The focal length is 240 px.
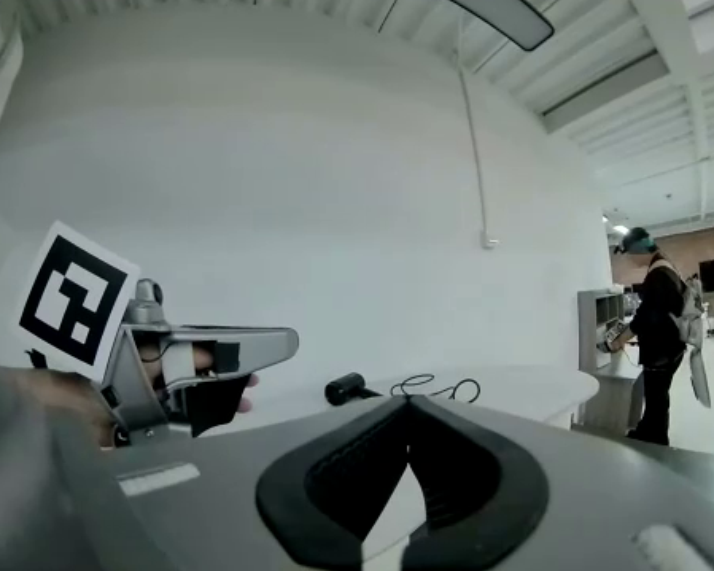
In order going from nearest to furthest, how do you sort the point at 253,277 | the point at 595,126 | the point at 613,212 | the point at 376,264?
the point at 253,277
the point at 376,264
the point at 595,126
the point at 613,212

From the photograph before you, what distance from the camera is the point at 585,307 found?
51.47 inches

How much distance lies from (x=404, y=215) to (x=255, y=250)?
0.590 m

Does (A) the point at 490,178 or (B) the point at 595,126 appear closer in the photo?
(A) the point at 490,178

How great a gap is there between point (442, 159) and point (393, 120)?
31.0cm

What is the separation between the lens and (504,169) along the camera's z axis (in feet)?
3.910

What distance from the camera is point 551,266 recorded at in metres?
1.262

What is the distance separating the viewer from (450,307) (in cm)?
99.2

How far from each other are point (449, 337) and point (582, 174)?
94.68 inches

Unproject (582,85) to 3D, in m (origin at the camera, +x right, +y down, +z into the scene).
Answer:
(1.670, -1.611, 0.985)

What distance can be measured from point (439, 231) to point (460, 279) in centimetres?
24.1

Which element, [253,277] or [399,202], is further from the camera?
[399,202]

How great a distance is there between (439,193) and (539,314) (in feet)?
3.191

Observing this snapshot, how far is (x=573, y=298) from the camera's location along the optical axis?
52.72 inches

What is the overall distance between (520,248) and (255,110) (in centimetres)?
149.1

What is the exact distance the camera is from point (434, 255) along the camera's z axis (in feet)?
3.243

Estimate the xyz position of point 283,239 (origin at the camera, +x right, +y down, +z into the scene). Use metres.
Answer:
(-0.253, -0.155, 0.820)

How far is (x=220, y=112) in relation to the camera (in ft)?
2.532

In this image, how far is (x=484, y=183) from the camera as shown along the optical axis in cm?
112.0

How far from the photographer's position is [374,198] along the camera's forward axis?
0.929m

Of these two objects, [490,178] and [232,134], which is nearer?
[232,134]

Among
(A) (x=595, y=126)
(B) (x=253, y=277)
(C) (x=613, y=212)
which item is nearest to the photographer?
(B) (x=253, y=277)

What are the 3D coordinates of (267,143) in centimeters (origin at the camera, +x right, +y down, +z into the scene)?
(-35.2, -52.1, 82.3)
